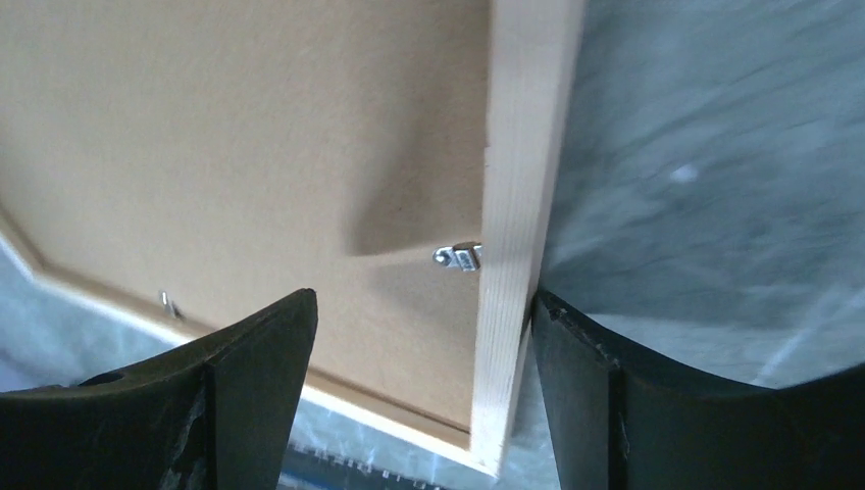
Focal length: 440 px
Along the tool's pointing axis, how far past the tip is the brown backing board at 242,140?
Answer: 0.048 m
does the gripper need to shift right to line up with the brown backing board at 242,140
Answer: no
